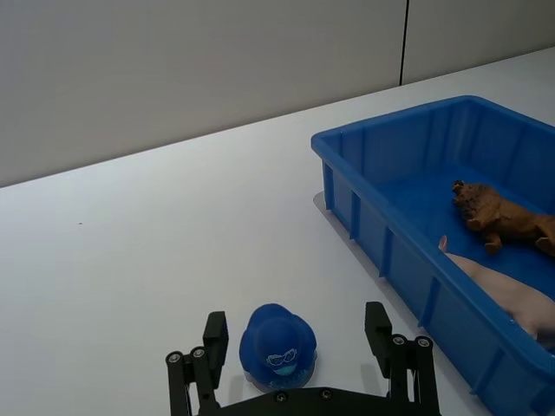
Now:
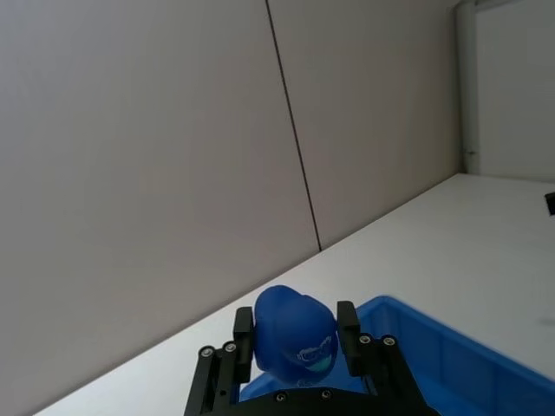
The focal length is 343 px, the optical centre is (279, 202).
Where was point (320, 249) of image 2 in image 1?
[400, 82]
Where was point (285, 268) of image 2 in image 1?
[358, 93]
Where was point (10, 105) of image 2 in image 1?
out of view
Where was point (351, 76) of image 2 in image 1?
out of view
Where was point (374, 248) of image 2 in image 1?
[459, 89]
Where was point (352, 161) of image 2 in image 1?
out of view
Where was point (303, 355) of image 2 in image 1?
moved
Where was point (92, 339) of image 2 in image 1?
[175, 104]
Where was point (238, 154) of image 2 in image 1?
out of view
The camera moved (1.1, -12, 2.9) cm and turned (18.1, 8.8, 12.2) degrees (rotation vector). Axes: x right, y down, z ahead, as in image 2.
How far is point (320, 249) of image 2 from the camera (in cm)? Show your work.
Match in image 1: (400, 82)
Lens distortion: small
With the camera's turn undone = (400, 82) rotated by (-18.1, -8.8, -12.2) degrees = (324, 181)
Parallax in y = 181 - 249 = -68 px
Pixels from centre = 181 - 202 = -21 px
Depth = (focal length * move down - pixels from centre * move ahead) / parallax = (343 * (-12) - (-21) * 2.9) / (-68) = (-4116 - (-60.9)) / (-68) = -4055.1 / (-68) = 59.6 cm
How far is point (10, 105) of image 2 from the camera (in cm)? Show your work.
Match in image 1: out of view, so can't triangulate
Estimated depth ≈ 34.5 cm
